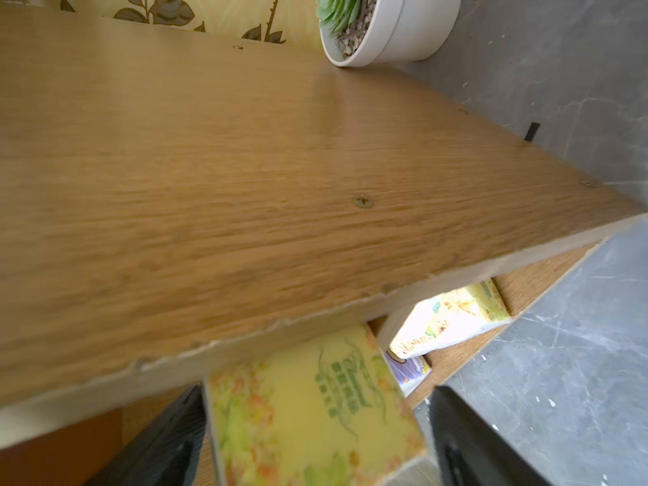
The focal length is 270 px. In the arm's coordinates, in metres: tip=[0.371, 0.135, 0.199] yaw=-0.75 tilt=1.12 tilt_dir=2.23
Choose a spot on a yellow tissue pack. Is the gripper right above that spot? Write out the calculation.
Yellow tissue pack: pixel (312, 419)
Spot straight below the gripper: (589, 286)
Offset right in the picture: about 0.024 m, ignoring height (the point only appears left of the landing spot because of the viewpoint)
Offset up in the picture: about 0.022 m, ignoring height (the point only appears below the landing spot because of the viewpoint)
Picture right, in the arm's axes = (cos(yaw), sin(yaw)) = (cos(-0.75), sin(-0.75)) = (0.732, -0.682)
Picture up, in the arm's axes = (-sin(yaw), cos(yaw)) = (0.682, 0.732)
Move = offset right * picture right + offset up * picture up = 0.024 * (0.732, -0.682) + 0.022 * (0.682, 0.732) = (0.033, 0.000) m
Target = tip + move = (0.371, 0.135) + (0.033, 0.000) = (0.404, 0.135) m
Length of the move = sqrt(0.033^2 + 0.000^2) = 0.033 m
Lined up (within 0.02 m)? 0.033 >= 0.02, so no
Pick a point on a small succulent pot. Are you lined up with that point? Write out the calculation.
Small succulent pot: pixel (371, 31)
Spot straight below the gripper: (589, 286)
Offset right in the picture: about -0.121 m
Offset up in the picture: about 0.152 m
Picture right, in the arm's axes = (cos(yaw), sin(yaw)) = (cos(-0.75), sin(-0.75)) = (0.732, -0.682)
Picture up, in the arm's axes = (-sin(yaw), cos(yaw)) = (0.682, 0.732)
Move = offset right * picture right + offset up * picture up = -0.121 * (0.732, -0.682) + 0.152 * (0.682, 0.732) = (0.015, 0.194) m
Target = tip + move = (0.371, 0.135) + (0.015, 0.194) = (0.386, 0.329) m
Length of the move = sqrt(0.015^2 + 0.194^2) = 0.195 m
Lined up (within 0.02 m)? 0.195 >= 0.02, so no
